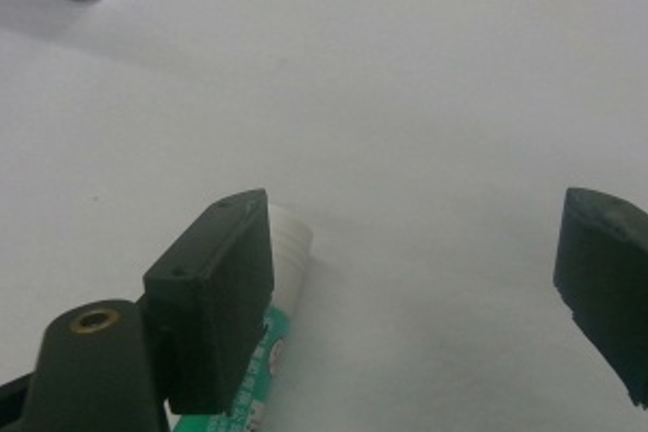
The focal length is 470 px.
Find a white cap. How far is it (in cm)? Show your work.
Position in the image: (292, 234)
Edges: (290, 211), (294, 311)
Size in the image = √((294 − 290)² + (311 − 211)²) = 100 px
Physical size ≈ 2.7 cm
Depth = focal length × physical size / size in the image = 470 × 2.7 / 100 = 12.7 cm
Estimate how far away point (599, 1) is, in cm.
20.8
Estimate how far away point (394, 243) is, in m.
0.149
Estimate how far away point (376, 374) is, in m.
0.130
